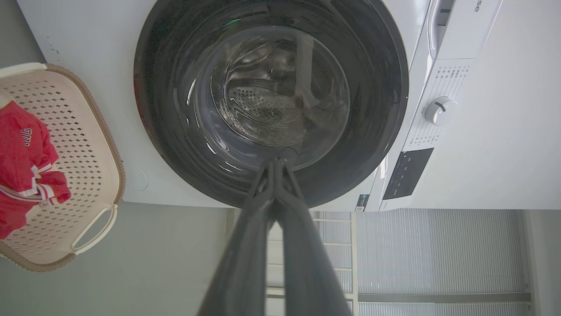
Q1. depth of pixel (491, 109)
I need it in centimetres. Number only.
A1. 44.7

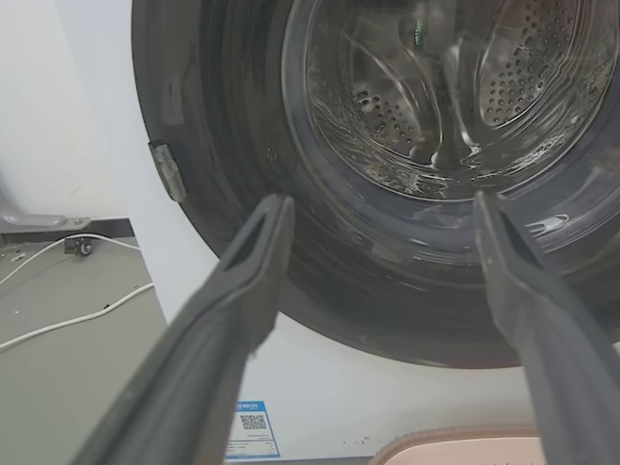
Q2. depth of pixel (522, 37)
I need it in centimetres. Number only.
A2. 34.4

